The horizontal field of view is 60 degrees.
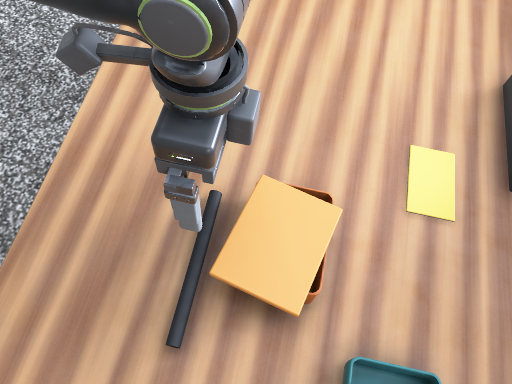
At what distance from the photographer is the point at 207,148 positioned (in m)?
0.312

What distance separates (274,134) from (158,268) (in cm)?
22.9

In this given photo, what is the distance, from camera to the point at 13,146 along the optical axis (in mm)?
1402

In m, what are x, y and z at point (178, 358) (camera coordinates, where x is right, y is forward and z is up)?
(-0.079, 0.452, -0.171)

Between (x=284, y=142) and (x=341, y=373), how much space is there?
286mm

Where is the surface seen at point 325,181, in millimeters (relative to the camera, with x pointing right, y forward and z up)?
(88, 556, 13)

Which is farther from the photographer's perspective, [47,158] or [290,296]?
[47,158]

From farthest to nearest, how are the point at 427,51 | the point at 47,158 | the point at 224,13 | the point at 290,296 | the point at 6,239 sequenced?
the point at 47,158 > the point at 6,239 > the point at 427,51 > the point at 290,296 > the point at 224,13

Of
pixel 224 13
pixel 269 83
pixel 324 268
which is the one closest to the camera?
pixel 224 13

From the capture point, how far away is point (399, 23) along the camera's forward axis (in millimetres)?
694

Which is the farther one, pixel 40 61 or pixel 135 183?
pixel 40 61

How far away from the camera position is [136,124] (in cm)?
58.0

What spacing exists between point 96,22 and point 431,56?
139.4 centimetres

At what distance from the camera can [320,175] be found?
560 mm

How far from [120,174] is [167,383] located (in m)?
0.250

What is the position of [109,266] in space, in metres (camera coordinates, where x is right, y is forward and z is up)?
(-0.163, 0.492, -0.083)

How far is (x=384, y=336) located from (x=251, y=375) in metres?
0.148

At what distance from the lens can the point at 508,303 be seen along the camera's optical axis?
1.633 feet

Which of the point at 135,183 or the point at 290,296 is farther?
the point at 135,183

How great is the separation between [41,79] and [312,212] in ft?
4.551

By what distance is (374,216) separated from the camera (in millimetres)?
538

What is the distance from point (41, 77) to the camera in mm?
1533

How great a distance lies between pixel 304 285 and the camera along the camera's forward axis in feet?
1.444
